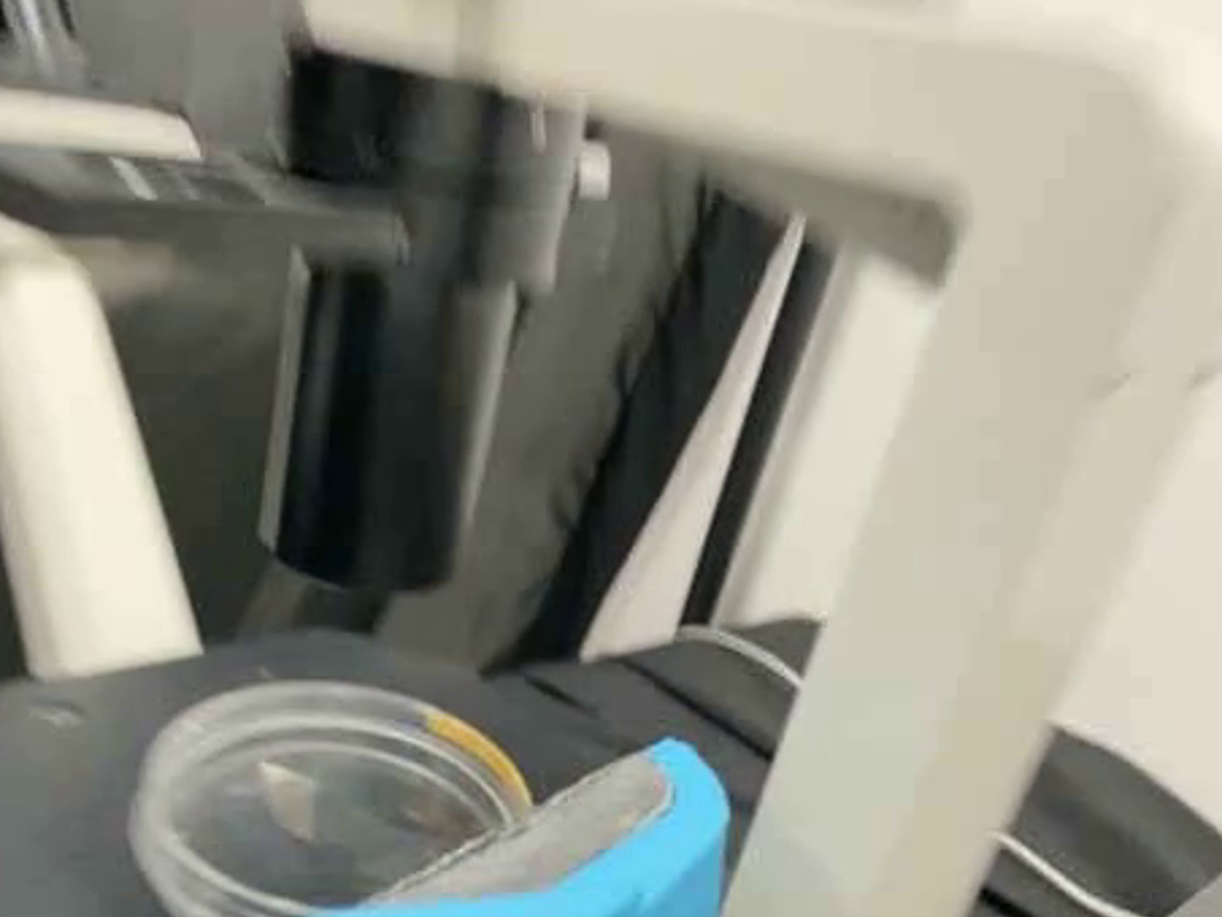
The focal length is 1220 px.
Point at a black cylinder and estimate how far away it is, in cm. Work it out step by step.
Position in the image: (396, 350)
Edges: (356, 588), (441, 81)
Apparent span = √((441 − 356)² + (588 − 81)²) = 514 px
Real span ≈ 9.9 cm
Distance from the camera = focal length × real span / apparent span = 1220 × 9.9 / 514 = 23.5 cm
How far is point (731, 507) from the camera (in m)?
1.009
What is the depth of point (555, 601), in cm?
120.0
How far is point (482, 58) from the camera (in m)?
0.201
